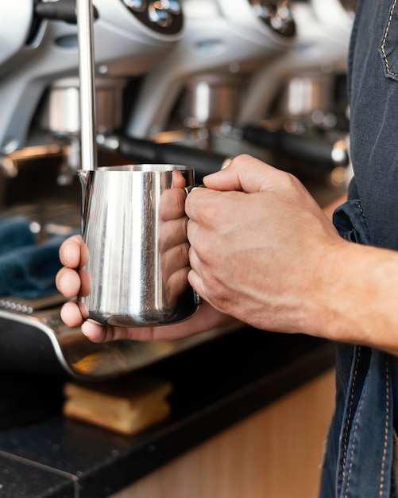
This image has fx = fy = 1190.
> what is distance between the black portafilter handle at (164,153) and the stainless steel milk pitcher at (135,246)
36.8 cm
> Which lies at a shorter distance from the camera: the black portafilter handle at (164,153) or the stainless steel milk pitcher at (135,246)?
the stainless steel milk pitcher
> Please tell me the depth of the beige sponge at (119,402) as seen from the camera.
102.1 cm
